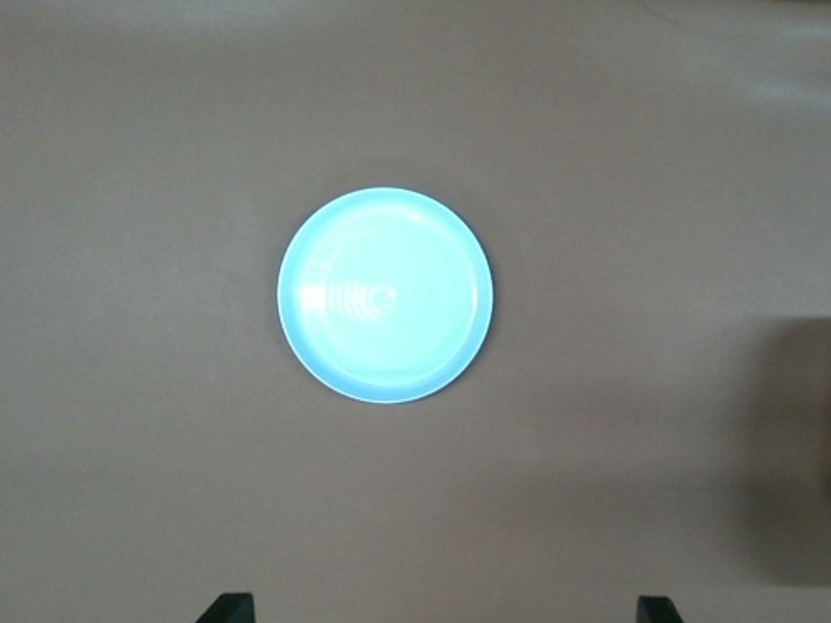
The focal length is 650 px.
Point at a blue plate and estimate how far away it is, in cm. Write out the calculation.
Pixel: (386, 276)
Edge pixels: (309, 219), (462, 372)
Span in pixels = sqrt((462 - 309)^2 + (372 - 219)^2) = 216 px
Real span: about 18.6 cm
Distance from the camera = focal length * real span / span in pixels = 650 * 18.6 / 216 = 56.0 cm
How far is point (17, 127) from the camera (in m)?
0.549
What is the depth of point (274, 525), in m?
0.587
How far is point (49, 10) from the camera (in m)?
0.544
